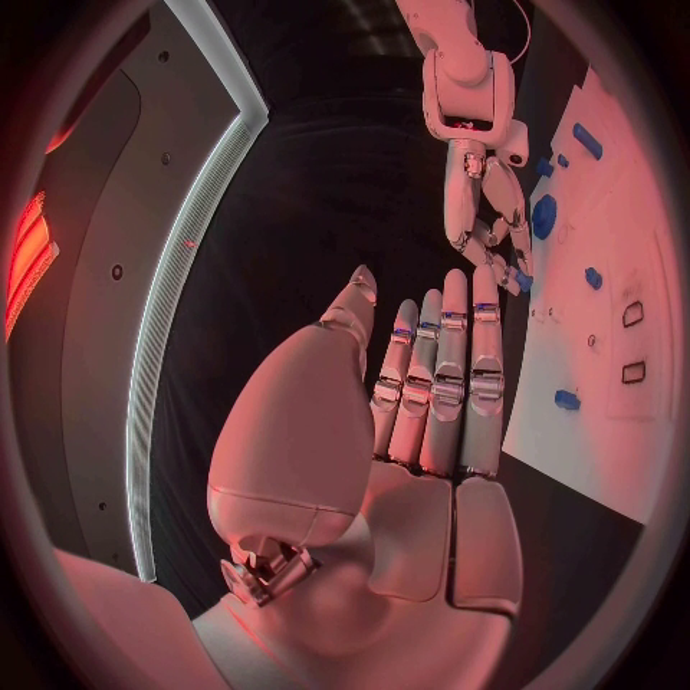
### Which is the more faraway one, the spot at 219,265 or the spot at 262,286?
I think the spot at 219,265.

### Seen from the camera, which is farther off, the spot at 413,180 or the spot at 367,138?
Looks like the spot at 367,138.

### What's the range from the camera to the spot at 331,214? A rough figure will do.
Depth: 26 inches.

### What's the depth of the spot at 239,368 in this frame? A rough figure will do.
That's 27 inches.

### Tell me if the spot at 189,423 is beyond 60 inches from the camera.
no

